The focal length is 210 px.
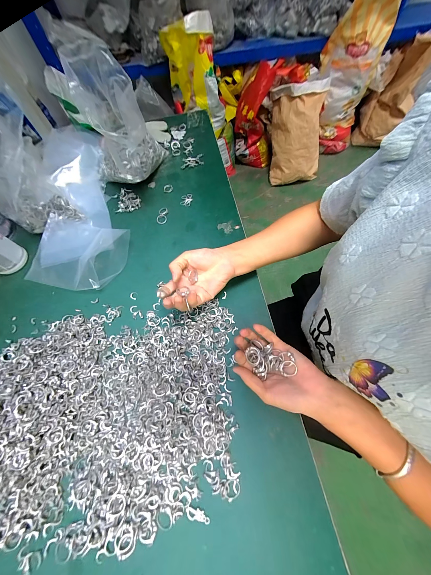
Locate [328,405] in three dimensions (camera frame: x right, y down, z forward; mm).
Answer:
(133, 139, 243)

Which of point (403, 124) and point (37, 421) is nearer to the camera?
point (403, 124)

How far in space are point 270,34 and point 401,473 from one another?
2.08 meters

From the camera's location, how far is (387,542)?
757 mm

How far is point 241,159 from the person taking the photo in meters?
1.64

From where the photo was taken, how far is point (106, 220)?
0.47 m

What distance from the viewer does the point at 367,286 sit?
0.20 m

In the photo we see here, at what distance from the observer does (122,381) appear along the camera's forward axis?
32.2cm

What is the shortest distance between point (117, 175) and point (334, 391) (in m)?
0.58

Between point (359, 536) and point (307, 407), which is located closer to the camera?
point (307, 407)

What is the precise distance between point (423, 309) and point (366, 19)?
1785mm

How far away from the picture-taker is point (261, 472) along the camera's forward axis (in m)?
0.27

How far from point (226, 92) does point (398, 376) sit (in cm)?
197.5

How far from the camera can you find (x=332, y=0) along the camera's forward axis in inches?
43.78

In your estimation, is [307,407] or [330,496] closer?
[307,407]

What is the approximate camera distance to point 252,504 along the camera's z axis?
258 millimetres

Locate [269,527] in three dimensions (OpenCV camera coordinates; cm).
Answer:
(6.6, 29.1, 25.0)

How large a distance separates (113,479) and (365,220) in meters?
0.44

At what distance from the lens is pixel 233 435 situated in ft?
0.95

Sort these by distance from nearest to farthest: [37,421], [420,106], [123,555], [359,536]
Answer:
[420,106] → [123,555] → [37,421] → [359,536]

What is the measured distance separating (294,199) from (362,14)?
892mm

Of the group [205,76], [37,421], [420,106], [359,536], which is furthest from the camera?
[205,76]

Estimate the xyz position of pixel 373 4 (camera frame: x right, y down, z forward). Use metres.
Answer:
(0.793, -1.418, 1.036)
